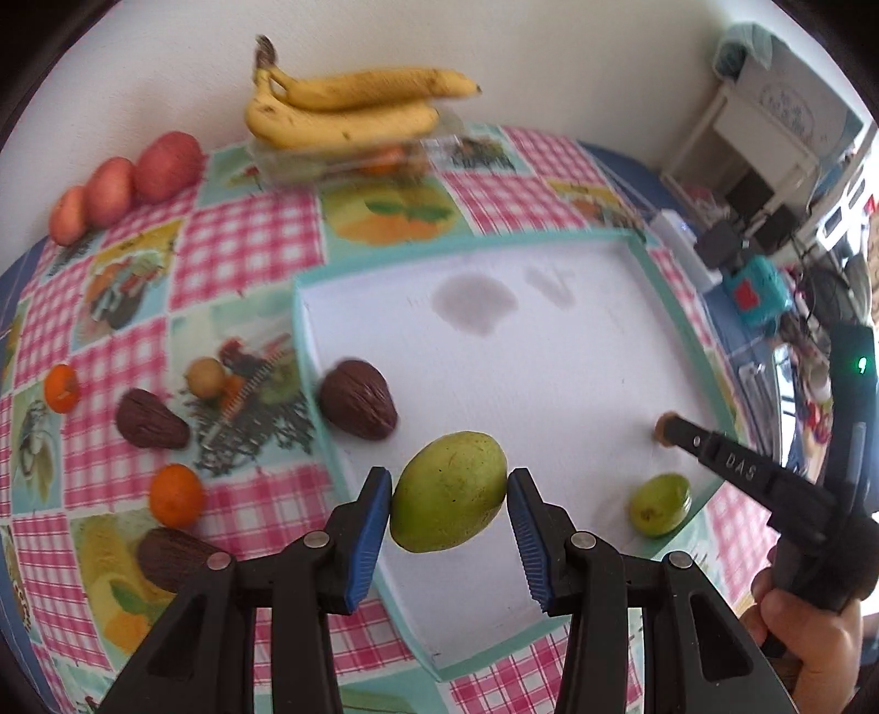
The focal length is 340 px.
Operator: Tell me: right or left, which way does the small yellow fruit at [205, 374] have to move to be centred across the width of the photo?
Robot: right
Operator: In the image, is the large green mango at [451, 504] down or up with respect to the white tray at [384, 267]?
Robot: down
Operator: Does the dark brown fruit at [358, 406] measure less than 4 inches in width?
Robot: yep
